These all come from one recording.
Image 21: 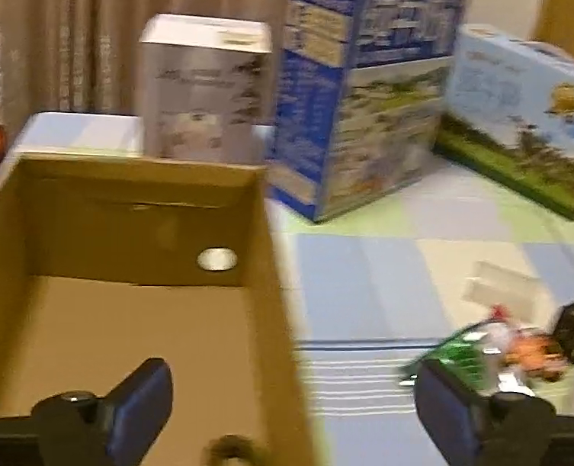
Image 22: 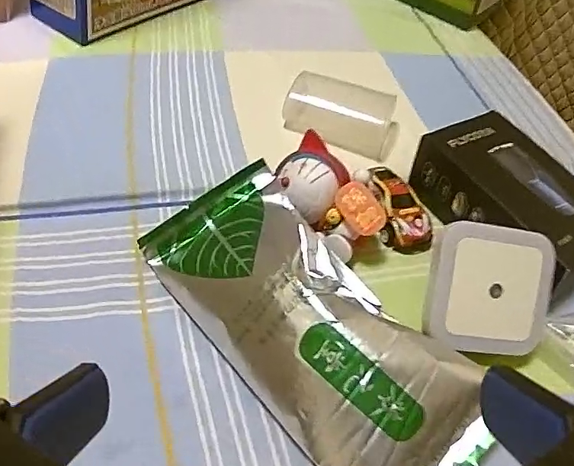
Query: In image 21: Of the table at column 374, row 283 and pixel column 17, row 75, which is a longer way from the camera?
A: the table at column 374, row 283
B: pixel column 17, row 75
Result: B: pixel column 17, row 75
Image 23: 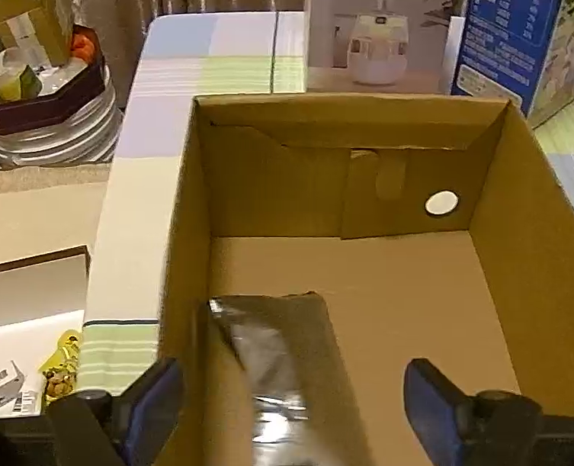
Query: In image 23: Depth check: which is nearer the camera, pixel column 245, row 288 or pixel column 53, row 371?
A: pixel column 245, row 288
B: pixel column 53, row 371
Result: A: pixel column 245, row 288
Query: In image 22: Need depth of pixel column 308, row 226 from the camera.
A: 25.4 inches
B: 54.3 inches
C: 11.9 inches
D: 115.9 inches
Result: C: 11.9 inches
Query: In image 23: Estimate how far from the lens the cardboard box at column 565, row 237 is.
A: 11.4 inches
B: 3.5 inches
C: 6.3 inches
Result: A: 11.4 inches
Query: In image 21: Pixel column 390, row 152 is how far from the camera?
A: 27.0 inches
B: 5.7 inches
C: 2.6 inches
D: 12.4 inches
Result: A: 27.0 inches
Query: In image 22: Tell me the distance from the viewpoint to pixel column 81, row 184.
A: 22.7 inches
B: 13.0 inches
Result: B: 13.0 inches
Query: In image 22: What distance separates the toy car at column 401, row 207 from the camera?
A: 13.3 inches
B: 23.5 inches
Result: A: 13.3 inches
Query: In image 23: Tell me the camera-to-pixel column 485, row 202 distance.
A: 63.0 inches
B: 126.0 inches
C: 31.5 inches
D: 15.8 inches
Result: D: 15.8 inches
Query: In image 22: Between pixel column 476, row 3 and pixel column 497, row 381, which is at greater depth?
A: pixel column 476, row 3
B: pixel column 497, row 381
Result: A: pixel column 476, row 3
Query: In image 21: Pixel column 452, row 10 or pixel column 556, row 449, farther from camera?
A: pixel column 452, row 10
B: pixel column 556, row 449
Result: A: pixel column 452, row 10
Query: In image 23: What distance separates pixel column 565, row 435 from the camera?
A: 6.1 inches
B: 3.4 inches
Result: B: 3.4 inches
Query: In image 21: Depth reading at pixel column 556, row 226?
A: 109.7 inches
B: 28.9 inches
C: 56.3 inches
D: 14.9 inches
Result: B: 28.9 inches
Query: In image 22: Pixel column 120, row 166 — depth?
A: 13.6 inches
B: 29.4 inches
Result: A: 13.6 inches
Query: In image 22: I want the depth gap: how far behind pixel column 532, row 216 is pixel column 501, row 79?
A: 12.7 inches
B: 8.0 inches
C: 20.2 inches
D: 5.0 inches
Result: B: 8.0 inches
